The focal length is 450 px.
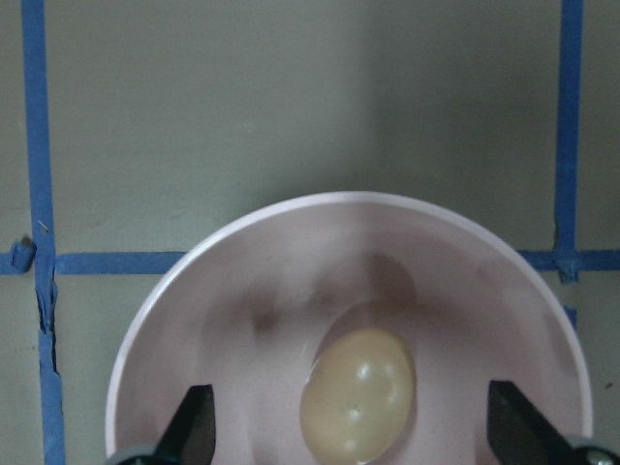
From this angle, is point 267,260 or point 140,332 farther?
point 267,260

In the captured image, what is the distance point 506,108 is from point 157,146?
0.16m

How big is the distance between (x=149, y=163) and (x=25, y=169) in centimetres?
5.4

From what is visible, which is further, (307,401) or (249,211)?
(249,211)

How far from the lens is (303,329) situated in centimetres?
19.8

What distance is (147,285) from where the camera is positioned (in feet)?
0.67

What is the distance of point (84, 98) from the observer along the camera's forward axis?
196mm

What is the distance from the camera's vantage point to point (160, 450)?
0.11 m

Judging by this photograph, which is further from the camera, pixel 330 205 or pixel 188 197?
pixel 188 197

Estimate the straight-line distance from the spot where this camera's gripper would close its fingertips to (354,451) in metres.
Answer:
0.03

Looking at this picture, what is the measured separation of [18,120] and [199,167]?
0.08 metres

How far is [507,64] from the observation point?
0.651 ft

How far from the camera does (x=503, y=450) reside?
134 mm

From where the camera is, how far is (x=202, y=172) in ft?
0.66

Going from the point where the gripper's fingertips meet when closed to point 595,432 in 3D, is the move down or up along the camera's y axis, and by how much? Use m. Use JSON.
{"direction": "down", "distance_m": 0.036}

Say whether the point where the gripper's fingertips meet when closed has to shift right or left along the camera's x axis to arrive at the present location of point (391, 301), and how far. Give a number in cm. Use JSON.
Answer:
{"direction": "right", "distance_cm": 2.2}

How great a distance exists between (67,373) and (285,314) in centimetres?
10.5

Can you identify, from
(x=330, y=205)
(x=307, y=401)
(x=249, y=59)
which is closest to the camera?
(x=330, y=205)

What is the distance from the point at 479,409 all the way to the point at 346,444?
0.06 metres

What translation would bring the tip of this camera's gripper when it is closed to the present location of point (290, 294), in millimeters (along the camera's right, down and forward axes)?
(-22, -31, 34)

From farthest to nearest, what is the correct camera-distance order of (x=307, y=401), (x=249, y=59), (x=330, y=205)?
(x=249, y=59), (x=307, y=401), (x=330, y=205)

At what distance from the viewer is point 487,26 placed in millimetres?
197

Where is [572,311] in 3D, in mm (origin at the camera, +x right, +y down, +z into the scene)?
(120, 36, 207)

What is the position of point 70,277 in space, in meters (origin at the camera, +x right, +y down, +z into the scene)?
(-0.109, 0.019, 0.202)

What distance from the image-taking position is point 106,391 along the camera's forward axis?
0.21 m

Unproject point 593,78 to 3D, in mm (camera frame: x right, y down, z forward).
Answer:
(125, -69, 199)
